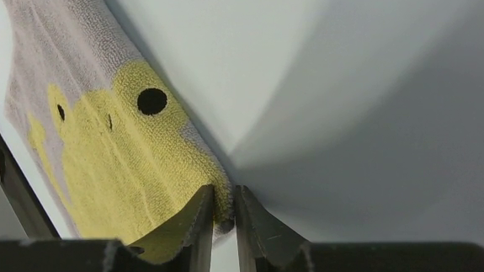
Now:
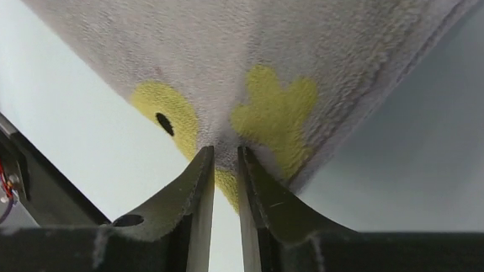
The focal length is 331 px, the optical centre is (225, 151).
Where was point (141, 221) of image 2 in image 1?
on the gripper
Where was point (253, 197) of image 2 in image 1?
on the gripper
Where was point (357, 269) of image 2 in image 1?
on the gripper
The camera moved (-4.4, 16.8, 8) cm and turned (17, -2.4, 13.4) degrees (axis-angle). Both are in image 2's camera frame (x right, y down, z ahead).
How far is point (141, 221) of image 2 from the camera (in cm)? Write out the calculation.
Match in image 1: it moves with the camera, so can't triangulate
Depth by eye ≈ 7.9 cm
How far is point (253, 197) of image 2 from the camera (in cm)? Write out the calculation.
Match in image 1: it moves with the camera, so can't triangulate
Depth by eye ≈ 10.0 cm
